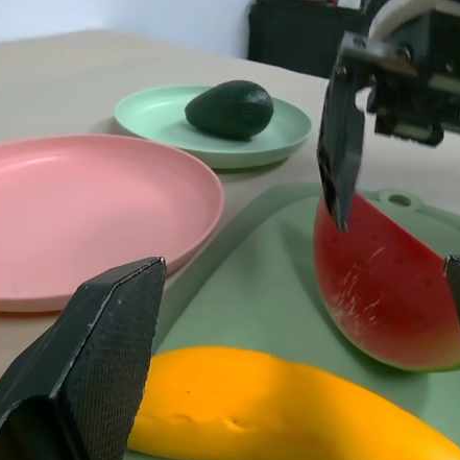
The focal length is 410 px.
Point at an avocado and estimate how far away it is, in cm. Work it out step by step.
Location: (235, 110)
Opposite edges: (185, 110), (273, 110)
Apparent size = 273 − 185 = 88 px
Actual size ≈ 9.1 cm
Depth = focal length × actual size ÷ apparent size = 410 × 9.1 ÷ 88 = 42.4 cm
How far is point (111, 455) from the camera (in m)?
0.069
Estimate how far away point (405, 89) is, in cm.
18.6
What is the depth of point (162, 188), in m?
0.315
